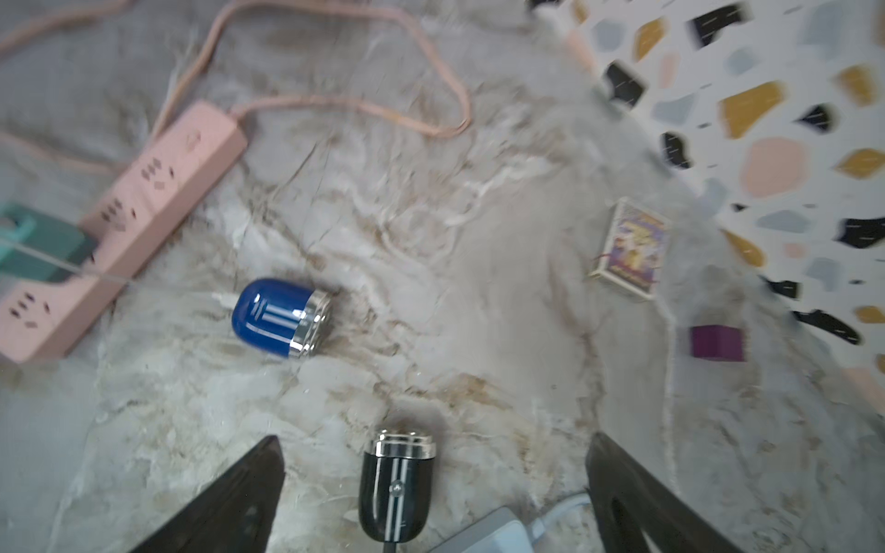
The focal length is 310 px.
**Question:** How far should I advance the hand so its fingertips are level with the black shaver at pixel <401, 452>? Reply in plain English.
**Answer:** Projected onto the approach axis, the distance from the fingertips to the black shaver at pixel <401, 452> comes to 9.1 cm.

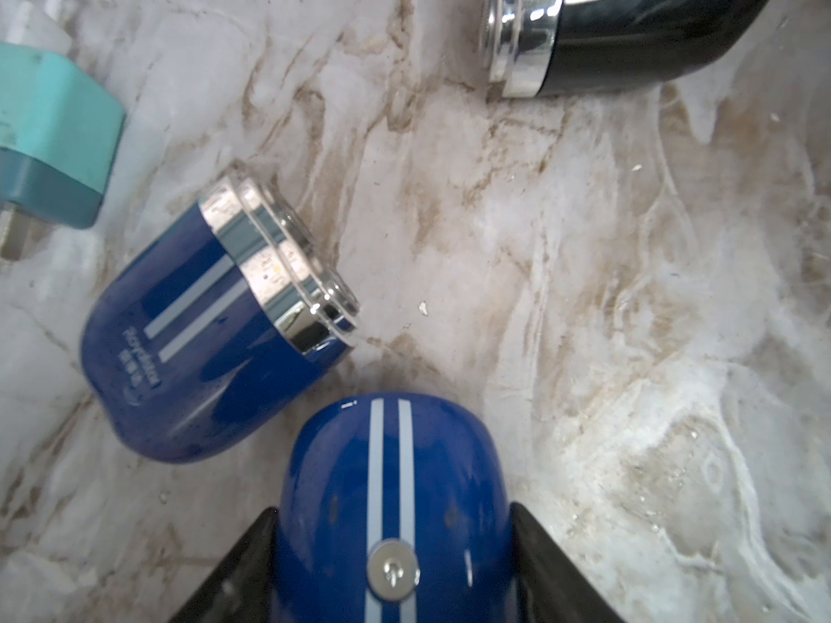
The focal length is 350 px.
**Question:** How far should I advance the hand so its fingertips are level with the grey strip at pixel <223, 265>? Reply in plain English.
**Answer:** Projected onto the approach axis, the distance from the fingertips to the grey strip at pixel <223, 265> comes to 1.8 cm.

